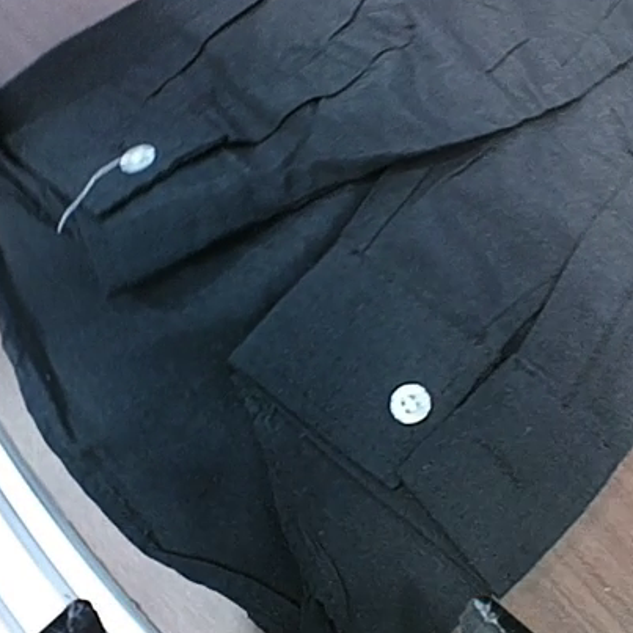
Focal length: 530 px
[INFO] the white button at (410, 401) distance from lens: 15 centimetres
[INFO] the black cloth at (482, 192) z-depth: 17 centimetres
